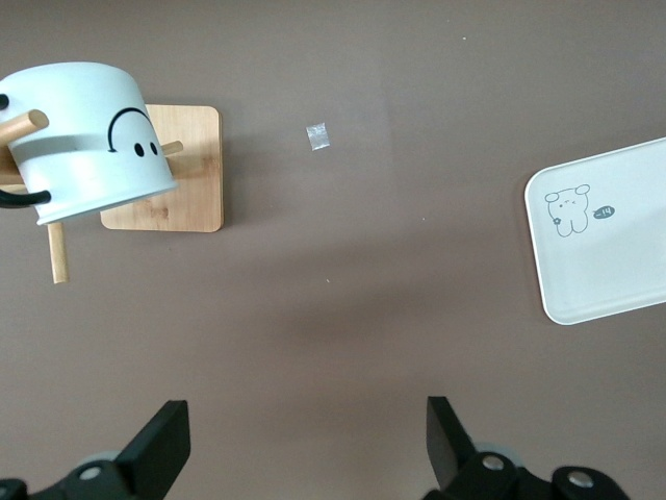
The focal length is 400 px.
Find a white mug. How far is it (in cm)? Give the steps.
Location: (96, 160)
Edge pixels: (65, 62), (101, 210)
Span in the image = sqrt((101 - 65)^2 + (210 - 62)^2) = 152 px
Real span ≈ 8.9 cm
Depth = focal length * real span / span in the image = 400 * 8.9 / 152 = 23.4 cm
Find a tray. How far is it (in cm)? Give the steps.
Location: (597, 207)
Edge pixels: (593, 157), (619, 311)
Span in the image = sqrt((619 - 593)^2 + (311 - 157)^2) = 156 px
Real span ≈ 21.5 cm
Depth = focal length * real span / span in the image = 400 * 21.5 / 156 = 55.1 cm
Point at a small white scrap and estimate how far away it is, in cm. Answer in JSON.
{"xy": [317, 134], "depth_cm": 51.8}
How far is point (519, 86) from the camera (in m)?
0.506
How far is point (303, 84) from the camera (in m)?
0.508
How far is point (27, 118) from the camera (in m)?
0.194
